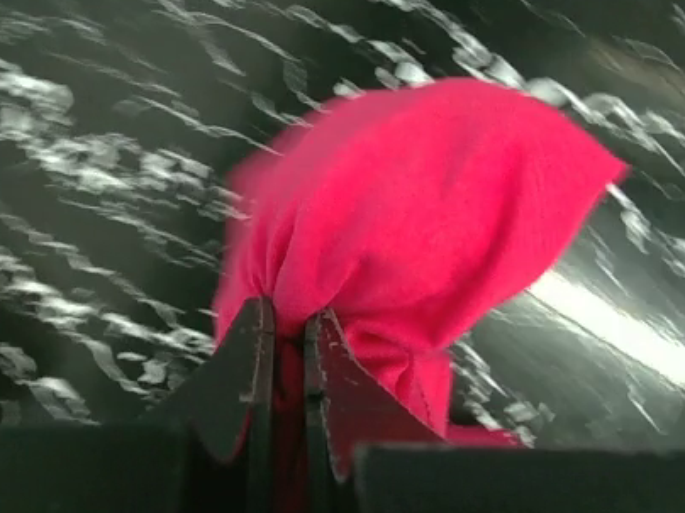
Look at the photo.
Depth difference? point <278, 75> vs. point <343, 400>.
Answer: approx. 0.394 m
Which is the more distant of point <224, 270> and point <273, 312>?
Answer: point <224, 270>
Where along the depth axis is point <153, 236>, counting from the camera?
Answer: approx. 0.486 m
